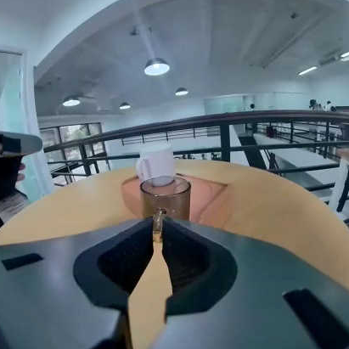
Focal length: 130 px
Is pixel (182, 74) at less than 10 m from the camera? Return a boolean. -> True
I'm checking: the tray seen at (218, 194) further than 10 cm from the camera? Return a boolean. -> True
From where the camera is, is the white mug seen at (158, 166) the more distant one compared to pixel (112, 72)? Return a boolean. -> False
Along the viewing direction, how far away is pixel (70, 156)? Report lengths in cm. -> 431 cm
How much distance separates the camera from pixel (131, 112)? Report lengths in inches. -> 237 in
